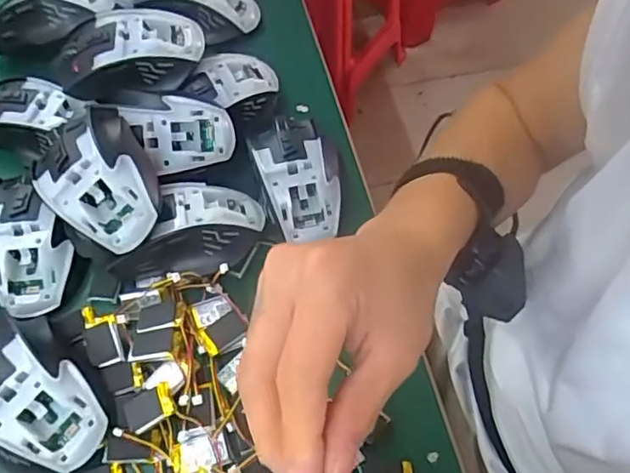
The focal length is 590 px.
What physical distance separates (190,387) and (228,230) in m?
0.105

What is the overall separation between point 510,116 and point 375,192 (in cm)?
99.4

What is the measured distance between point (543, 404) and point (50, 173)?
13.99 inches

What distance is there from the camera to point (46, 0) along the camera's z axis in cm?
48.9

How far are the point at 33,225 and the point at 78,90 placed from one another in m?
0.121

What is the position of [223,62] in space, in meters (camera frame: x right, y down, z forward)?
(-0.074, -0.139, 0.471)

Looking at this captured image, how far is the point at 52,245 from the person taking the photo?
1.311ft

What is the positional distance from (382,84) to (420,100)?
0.411 ft

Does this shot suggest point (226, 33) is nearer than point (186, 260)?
No

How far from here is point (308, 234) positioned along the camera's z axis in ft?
1.407

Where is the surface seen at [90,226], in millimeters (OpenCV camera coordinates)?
(-141, -6, 371)

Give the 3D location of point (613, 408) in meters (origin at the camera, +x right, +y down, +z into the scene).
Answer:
(0.168, 0.097, 0.332)

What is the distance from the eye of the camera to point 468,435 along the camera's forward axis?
1.501 ft

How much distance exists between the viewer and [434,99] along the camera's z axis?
63.42 inches

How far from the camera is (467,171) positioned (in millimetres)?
349

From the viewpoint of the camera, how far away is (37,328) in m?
0.379

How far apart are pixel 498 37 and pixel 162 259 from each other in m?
1.597

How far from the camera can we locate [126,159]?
1.234 feet

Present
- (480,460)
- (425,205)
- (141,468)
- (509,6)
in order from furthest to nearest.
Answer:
(509,6) > (480,460) > (141,468) > (425,205)

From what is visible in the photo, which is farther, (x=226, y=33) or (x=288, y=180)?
(x=226, y=33)

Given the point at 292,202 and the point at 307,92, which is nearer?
the point at 292,202

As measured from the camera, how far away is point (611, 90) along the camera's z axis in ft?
1.025

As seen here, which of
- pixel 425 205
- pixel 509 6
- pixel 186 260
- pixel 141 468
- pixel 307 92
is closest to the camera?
pixel 425 205
